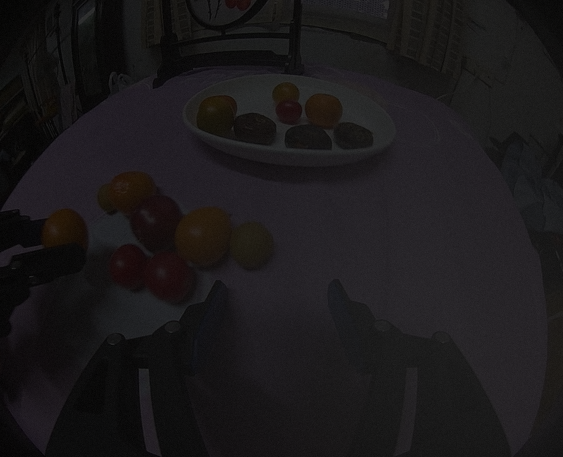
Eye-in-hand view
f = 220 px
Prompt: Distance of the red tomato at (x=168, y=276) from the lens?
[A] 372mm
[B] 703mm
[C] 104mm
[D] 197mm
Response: C

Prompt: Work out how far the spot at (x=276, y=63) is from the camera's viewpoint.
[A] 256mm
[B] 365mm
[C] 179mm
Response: B

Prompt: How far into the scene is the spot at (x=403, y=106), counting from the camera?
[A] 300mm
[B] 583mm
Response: A

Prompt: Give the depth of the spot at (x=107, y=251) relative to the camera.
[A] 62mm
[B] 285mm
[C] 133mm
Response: C

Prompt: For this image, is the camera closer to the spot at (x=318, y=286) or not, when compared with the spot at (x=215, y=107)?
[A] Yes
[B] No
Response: A

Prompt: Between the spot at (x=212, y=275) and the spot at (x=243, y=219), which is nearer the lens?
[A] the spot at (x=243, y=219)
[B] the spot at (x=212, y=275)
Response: B

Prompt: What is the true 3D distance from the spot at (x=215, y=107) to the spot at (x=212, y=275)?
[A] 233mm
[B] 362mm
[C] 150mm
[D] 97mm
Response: C

